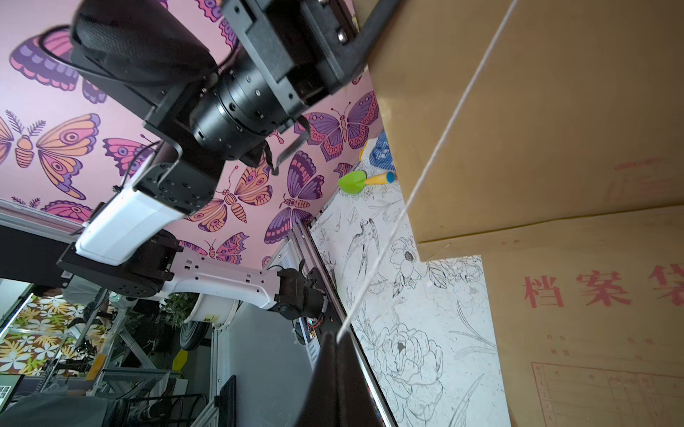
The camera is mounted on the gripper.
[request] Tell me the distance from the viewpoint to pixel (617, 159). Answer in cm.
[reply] approx. 15 centimeters
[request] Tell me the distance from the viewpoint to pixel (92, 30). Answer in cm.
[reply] approx. 14 centimeters
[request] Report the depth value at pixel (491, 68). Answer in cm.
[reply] approx. 14 centimeters
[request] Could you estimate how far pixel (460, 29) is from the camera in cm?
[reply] approx. 13 centimeters
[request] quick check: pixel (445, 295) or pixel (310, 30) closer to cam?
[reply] pixel (310, 30)
